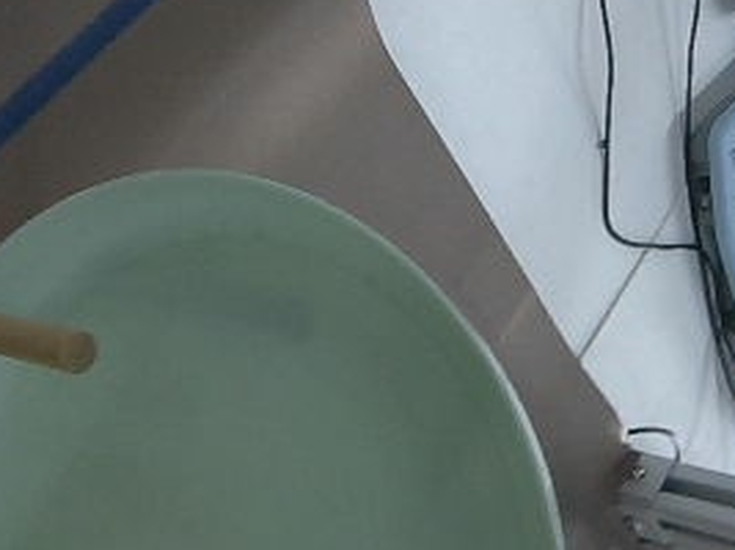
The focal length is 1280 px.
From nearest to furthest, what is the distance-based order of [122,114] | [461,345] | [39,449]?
[461,345] → [39,449] → [122,114]

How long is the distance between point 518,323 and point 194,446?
320 mm

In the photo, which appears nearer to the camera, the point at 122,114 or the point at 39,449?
the point at 39,449

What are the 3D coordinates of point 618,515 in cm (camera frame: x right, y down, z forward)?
(13.3, 12.8, 68.9)

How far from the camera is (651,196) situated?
2.837 feet

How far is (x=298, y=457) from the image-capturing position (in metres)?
0.31

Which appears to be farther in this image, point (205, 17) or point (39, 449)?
point (205, 17)

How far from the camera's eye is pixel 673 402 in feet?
2.95

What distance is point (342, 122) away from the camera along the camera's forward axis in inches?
20.83

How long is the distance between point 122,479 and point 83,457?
0.040 ft

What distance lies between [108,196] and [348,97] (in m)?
0.24

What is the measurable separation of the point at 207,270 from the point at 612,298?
57.2 cm

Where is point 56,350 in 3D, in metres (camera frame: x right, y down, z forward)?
(-0.063, 0.015, 0.270)

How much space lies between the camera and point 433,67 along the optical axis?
0.71m

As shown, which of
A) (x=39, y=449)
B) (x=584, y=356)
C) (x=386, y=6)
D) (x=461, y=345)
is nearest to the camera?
(x=461, y=345)

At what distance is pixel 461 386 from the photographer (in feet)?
0.89

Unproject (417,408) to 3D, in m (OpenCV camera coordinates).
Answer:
(0.011, 0.029, 0.285)

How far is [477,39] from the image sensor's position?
734 millimetres

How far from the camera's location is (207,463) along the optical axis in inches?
12.53

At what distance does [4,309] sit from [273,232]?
76 millimetres

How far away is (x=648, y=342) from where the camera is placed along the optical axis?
87.4 centimetres

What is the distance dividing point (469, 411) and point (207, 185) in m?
0.08
